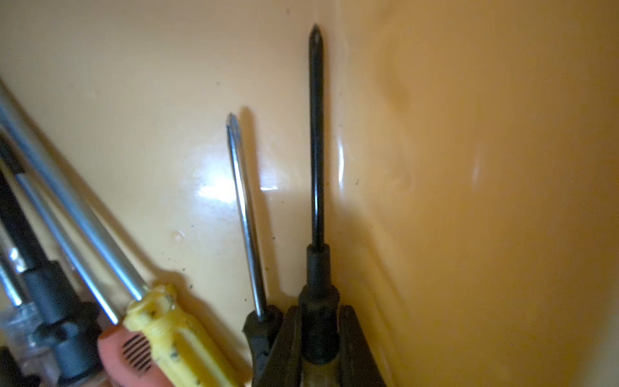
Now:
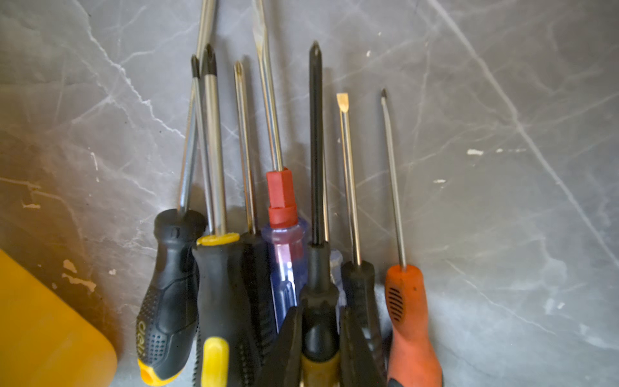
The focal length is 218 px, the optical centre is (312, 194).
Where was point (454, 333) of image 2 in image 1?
out of view
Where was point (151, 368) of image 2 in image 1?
out of view
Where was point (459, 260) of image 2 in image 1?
out of view
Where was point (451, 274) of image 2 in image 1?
out of view
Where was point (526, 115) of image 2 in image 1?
out of view
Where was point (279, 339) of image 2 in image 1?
on the gripper
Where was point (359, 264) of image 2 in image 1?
moved
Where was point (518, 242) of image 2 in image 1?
out of view
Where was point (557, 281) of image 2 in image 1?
out of view
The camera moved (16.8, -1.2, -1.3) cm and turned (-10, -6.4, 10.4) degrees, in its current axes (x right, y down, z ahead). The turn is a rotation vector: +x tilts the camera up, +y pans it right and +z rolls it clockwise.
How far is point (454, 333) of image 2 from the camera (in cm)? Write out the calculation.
Same point in image 1: out of view, so can't triangulate
Depth: about 11.0 cm
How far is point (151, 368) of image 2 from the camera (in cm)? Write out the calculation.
Same point in image 1: out of view, so can't triangulate
Depth: about 10.6 cm
